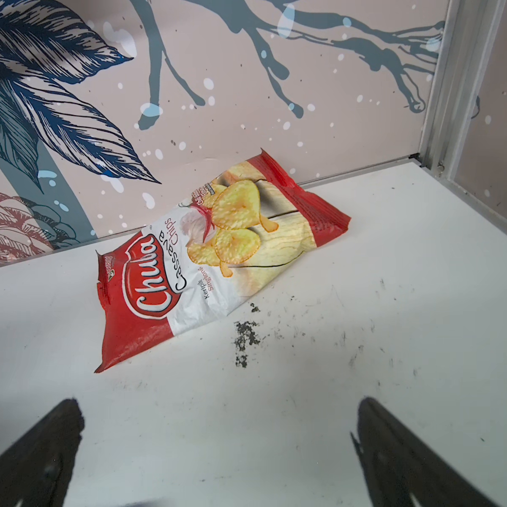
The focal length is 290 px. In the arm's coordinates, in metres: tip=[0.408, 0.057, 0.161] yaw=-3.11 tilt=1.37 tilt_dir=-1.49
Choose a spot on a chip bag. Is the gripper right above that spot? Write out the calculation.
Chip bag: pixel (198, 261)
Where the gripper would land: below the image
Gap right in the image: about -0.040 m
Gap up in the image: about 0.186 m
Image right, in the arm's axes = (cos(yaw), sin(yaw)) = (cos(-3.11), sin(-3.11)) = (-1.000, -0.032)
Image up, in the arm's axes = (-sin(yaw), cos(yaw)) = (0.032, -1.000)
Move = gap right * image right + gap up * image up = -0.040 * (-1.000, -0.032) + 0.186 * (0.032, -1.000) = (0.046, -0.185) m
Goal = tip + move = (0.408, 0.057) + (0.046, -0.185) = (0.454, -0.128) m
Distance to move = sqrt(0.046^2 + (-0.185)^2) = 0.191 m
Lined up (within 0.02 m)? 0.191 >= 0.02, so no
